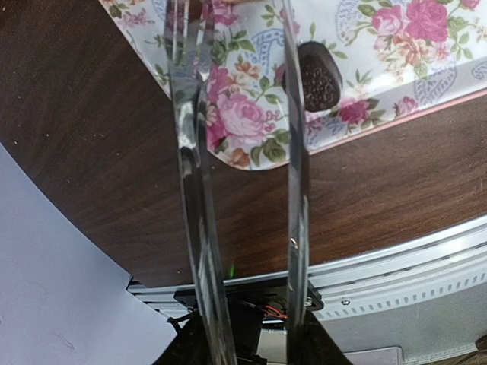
[request] How big is the gap between the gripper tips and the chocolate (cm)? Leave out the unit.
[reply] 10.9
[request] Along the approach direction, how far is the floral tray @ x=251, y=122 past the fingertips (cm)? Leave out the unit.
[reply] 8.5
[request] Tell me if the tool tip is pointed at the floral tray with no more than 3 cm of miss. (Y/N)
[reply] N.
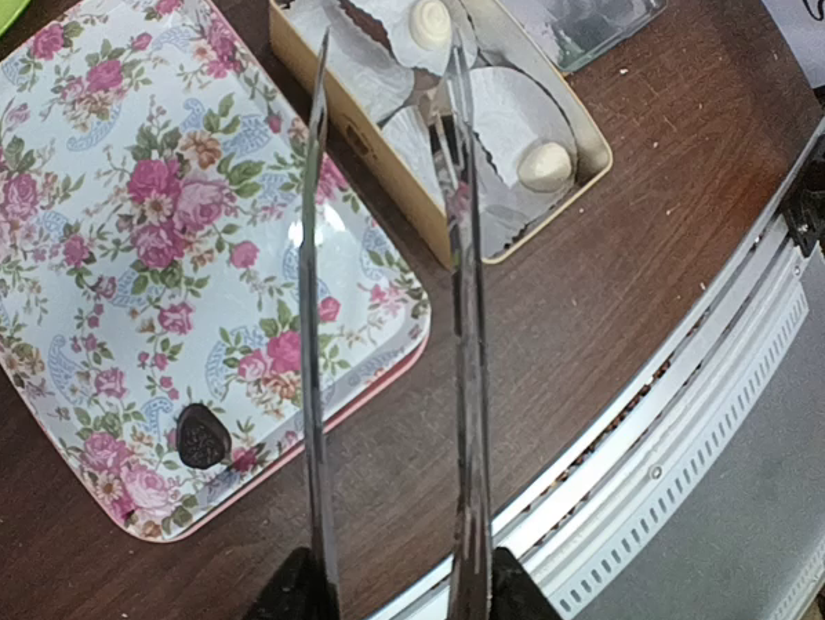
[request] How big is the gap between the gripper tips and the tan tin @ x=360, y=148 (cm)? Leave out the unit.
[reply] 21.2
[request] Along the approach direction, how far is the chocolate past the fingertips (cm)? Leave out the unit.
[reply] 11.2
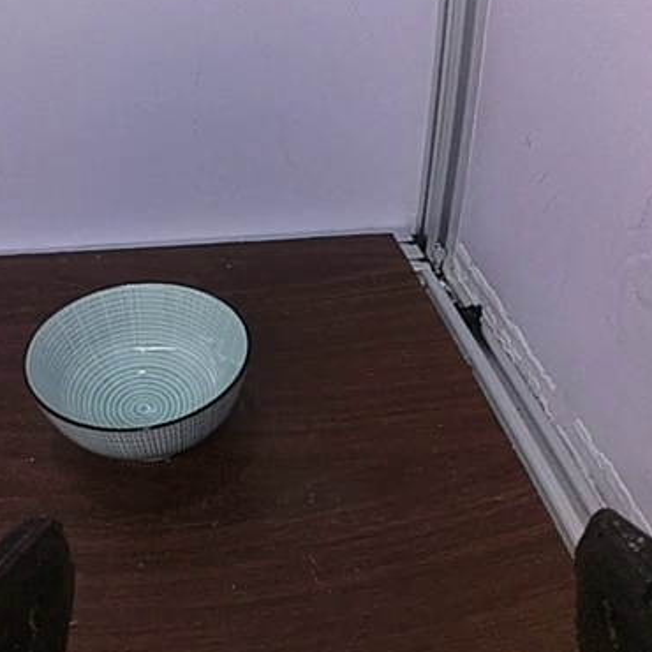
[request] How big is the gap between the gripper tips and the teal bowl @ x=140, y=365 (cm)? Leave out the unit.
[reply] 24.1
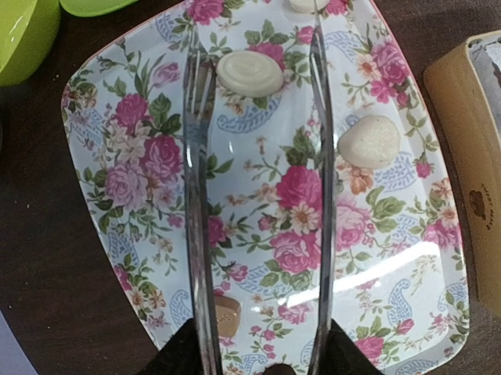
[request] How big is the gap between the gripper tips and the light brown square sweet @ x=227, y=316 (cm)? Leave out the unit.
[reply] 6.5
